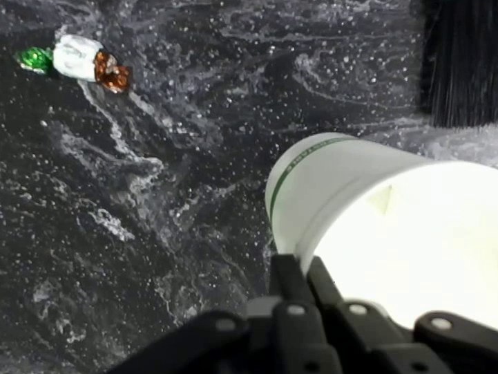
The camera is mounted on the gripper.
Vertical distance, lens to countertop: 27.3 cm
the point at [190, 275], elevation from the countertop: 0.0 cm
